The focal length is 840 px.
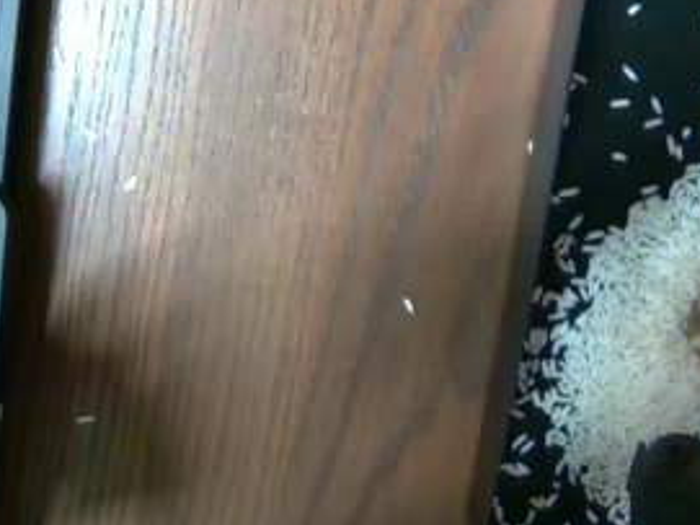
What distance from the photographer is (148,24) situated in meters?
0.273

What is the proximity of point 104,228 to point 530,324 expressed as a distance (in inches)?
6.14

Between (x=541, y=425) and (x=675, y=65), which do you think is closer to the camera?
(x=675, y=65)

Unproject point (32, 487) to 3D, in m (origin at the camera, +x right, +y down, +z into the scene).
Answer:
(-0.121, 0.085, 0.313)

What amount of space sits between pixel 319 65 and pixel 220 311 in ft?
0.309

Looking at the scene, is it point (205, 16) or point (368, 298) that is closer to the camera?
point (205, 16)

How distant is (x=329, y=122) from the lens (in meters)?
0.289

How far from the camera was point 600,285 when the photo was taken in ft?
1.023

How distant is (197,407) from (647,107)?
0.624ft

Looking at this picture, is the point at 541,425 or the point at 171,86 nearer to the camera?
the point at 171,86

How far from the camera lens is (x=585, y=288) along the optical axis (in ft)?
1.023

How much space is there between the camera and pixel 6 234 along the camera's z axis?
25.8cm

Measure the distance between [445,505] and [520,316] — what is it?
8.1 centimetres

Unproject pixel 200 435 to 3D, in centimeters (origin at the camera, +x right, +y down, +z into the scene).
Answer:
(-5.7, 6.4, 31.5)

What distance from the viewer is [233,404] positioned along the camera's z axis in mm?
313

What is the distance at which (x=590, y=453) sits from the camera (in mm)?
329

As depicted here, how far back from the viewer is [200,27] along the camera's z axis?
0.903 ft

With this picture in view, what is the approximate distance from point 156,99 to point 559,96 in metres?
0.135

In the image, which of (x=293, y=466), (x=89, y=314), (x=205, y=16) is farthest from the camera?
(x=293, y=466)

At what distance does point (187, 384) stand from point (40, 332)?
0.187 ft

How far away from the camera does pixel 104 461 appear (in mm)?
313

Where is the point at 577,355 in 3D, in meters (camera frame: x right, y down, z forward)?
(0.080, 0.033, 0.318)

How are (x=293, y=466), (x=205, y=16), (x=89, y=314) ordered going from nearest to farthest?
(x=205, y=16), (x=89, y=314), (x=293, y=466)
